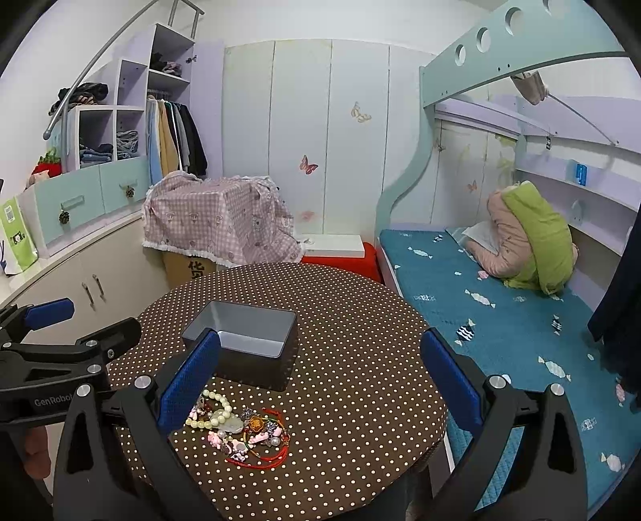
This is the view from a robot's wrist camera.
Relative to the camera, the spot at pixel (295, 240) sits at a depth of 1.54 m.
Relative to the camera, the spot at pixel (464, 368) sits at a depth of 0.07 m.
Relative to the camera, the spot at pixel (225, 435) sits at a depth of 0.21 m.
